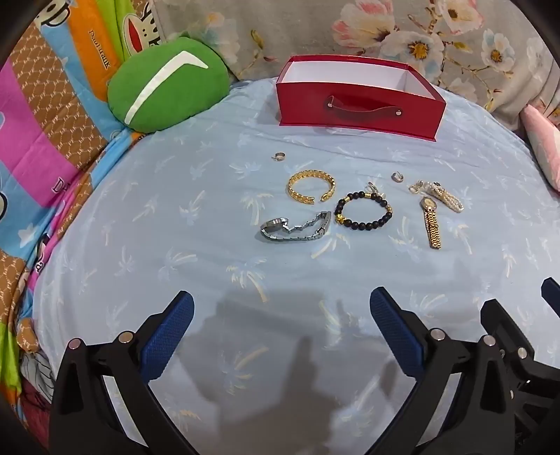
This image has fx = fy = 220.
the spot at (412, 157) z distance from camera ... 0.300 m
camera-to-spot at (324, 152) distance ... 0.317 m
the spot at (109, 279) distance from lens ... 0.214 m
closer one (the spot at (181, 241), the spot at (216, 343)) ... the spot at (216, 343)
camera-to-spot at (374, 264) distance ... 0.196 m
the spot at (226, 370) observed depth ... 0.150 m
direct distance the spot at (181, 241)–the spot at (109, 279) ... 0.123 m
